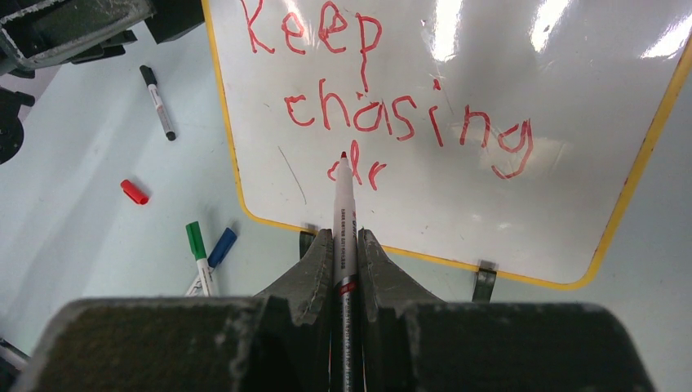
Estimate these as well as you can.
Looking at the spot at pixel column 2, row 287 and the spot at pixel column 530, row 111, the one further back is the spot at pixel column 2, row 287.
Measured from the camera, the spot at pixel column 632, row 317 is 26 centimetres away.
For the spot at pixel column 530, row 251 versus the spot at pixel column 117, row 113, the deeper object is the spot at pixel column 117, row 113.
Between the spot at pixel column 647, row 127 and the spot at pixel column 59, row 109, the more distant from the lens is the spot at pixel column 59, row 109.
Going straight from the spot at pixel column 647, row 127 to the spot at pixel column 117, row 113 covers 58 centimetres.
